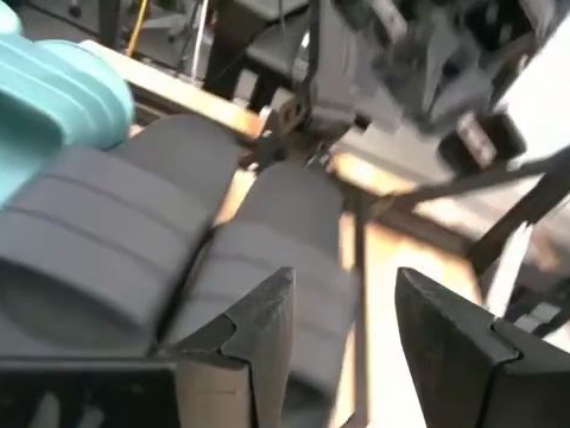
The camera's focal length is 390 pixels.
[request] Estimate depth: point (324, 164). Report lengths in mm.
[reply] 657
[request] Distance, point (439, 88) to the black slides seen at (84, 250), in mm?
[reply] 230
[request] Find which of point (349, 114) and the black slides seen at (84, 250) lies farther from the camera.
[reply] point (349, 114)
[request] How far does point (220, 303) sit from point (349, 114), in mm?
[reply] 413
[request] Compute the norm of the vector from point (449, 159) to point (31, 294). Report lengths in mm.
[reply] 298
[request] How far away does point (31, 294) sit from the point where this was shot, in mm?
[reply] 158
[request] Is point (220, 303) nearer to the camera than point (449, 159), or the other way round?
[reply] point (220, 303)
